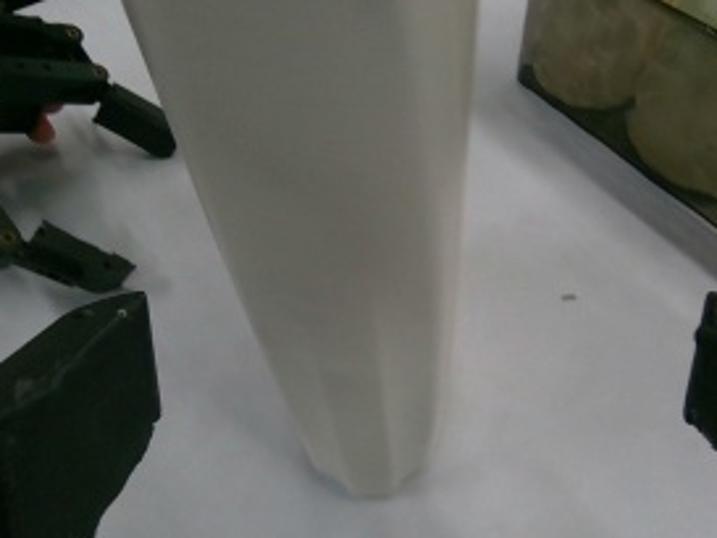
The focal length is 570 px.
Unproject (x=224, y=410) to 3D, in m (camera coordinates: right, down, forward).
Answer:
(-0.051, 0.054, 0.217)

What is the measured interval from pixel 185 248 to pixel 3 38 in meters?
0.117

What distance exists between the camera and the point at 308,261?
0.106m

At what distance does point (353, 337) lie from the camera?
4.84 inches

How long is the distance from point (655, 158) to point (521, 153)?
0.197 feet

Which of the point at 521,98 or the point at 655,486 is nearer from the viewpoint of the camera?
the point at 655,486

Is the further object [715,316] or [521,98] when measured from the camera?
[521,98]

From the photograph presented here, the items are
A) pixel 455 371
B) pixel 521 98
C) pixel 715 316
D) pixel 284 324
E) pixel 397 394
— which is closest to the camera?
pixel 715 316

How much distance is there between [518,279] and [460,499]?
94mm

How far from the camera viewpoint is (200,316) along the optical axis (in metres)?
0.243

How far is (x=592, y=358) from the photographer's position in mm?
216

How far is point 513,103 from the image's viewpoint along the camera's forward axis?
0.302 m

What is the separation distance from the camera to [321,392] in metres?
0.142

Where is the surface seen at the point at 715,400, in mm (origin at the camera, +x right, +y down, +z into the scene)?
(52, 19, 81)

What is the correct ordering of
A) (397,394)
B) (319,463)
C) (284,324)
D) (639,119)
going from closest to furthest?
(284,324) < (397,394) < (319,463) < (639,119)

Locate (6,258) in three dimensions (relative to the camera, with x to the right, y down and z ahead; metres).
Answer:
(-0.133, -0.004, 0.217)

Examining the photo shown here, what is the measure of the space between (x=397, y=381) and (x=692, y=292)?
154mm

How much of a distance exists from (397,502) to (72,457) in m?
0.146

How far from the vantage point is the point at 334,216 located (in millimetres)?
98

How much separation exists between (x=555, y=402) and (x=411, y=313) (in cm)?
11.2

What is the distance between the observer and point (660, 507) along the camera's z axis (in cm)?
18.3

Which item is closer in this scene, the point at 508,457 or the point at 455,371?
the point at 508,457

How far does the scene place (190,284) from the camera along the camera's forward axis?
0.253m
